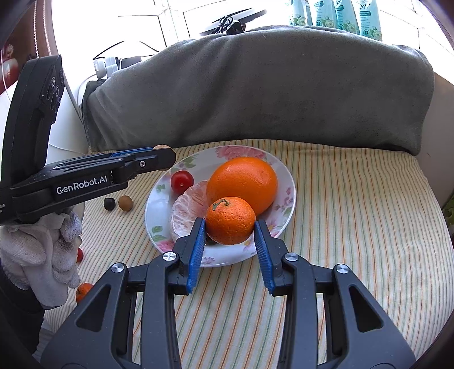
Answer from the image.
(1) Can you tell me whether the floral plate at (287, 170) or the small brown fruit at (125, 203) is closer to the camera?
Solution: The floral plate.
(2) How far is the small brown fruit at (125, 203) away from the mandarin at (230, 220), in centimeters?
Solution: About 20.8 cm.
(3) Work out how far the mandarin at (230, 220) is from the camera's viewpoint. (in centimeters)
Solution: About 11.0 cm.
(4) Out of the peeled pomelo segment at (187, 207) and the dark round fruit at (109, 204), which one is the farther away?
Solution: The dark round fruit.
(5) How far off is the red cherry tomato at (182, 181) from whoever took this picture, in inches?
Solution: About 8.3 in.
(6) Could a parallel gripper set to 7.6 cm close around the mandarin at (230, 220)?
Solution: Yep.
